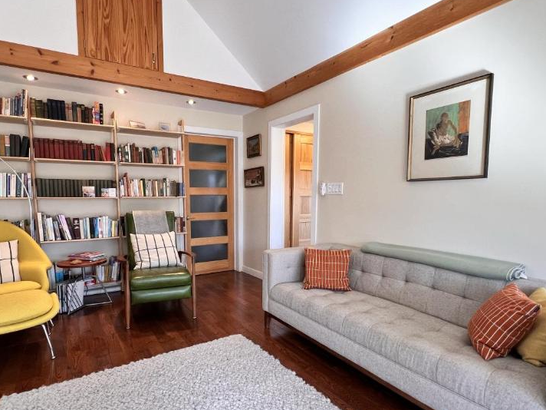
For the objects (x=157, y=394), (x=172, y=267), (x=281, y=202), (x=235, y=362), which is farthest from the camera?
(x=281, y=202)

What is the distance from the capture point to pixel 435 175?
94.8 inches

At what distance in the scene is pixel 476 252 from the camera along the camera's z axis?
2.18 m

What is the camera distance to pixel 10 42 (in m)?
2.76

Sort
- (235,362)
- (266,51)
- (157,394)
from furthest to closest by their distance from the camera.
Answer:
(266,51), (235,362), (157,394)

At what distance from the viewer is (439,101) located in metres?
2.39

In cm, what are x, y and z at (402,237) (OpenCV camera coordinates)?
(106, 28, 264)

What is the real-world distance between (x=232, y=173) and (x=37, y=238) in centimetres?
267

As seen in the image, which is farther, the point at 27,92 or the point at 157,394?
the point at 27,92

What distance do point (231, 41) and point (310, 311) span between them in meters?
3.30

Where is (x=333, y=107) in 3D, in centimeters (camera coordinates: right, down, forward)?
(61, -98, 329)

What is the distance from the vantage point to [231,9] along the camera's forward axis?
11.3 ft

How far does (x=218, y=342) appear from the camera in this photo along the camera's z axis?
239 cm

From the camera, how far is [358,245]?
9.80ft

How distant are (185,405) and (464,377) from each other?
142 centimetres

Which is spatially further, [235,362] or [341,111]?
[341,111]

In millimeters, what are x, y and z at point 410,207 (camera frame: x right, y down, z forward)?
(1099, 34, 2580)

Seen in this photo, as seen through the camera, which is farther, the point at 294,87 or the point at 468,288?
the point at 294,87

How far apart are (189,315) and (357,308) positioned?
174 cm

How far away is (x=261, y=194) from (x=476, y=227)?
2.76m

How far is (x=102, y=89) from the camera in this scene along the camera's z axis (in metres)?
3.52

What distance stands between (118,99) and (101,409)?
3.46 m

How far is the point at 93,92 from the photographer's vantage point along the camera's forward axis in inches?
143
